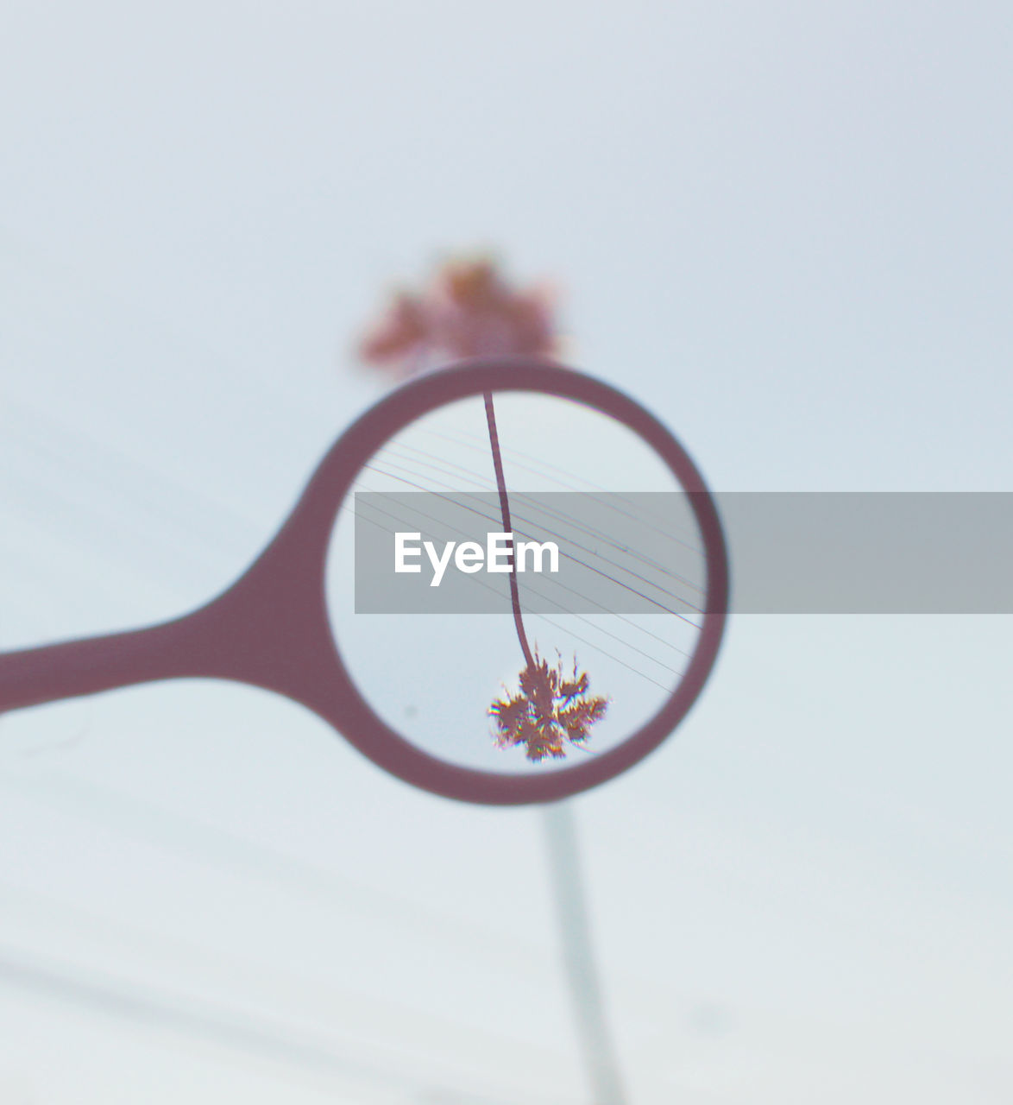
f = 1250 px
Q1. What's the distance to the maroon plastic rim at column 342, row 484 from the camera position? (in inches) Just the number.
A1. 8.6

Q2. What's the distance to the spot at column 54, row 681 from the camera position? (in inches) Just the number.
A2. 7.2

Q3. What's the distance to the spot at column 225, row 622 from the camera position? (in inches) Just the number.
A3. 8.0

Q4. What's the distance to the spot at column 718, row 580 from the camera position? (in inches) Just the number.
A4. 9.8

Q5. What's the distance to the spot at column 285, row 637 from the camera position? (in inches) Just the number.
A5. 8.2

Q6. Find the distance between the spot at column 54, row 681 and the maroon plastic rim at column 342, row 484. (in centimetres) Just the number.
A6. 6.0

